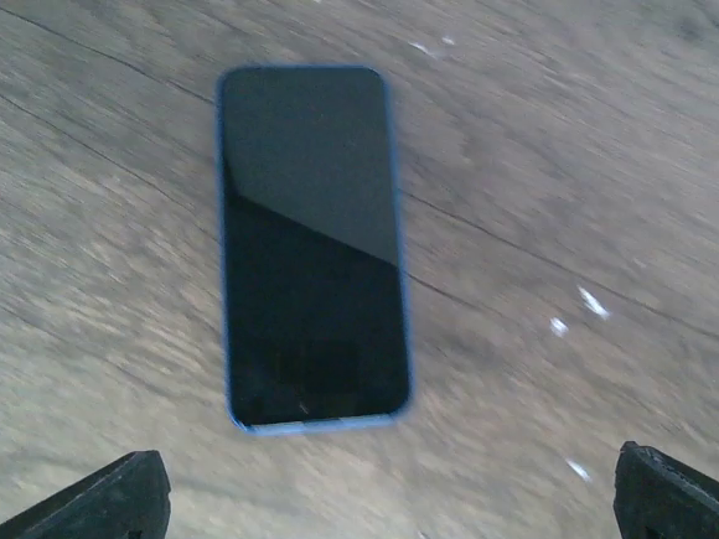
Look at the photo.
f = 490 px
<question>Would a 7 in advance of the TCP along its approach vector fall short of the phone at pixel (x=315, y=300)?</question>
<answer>No.</answer>
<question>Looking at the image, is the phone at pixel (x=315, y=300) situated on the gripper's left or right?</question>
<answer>left</answer>
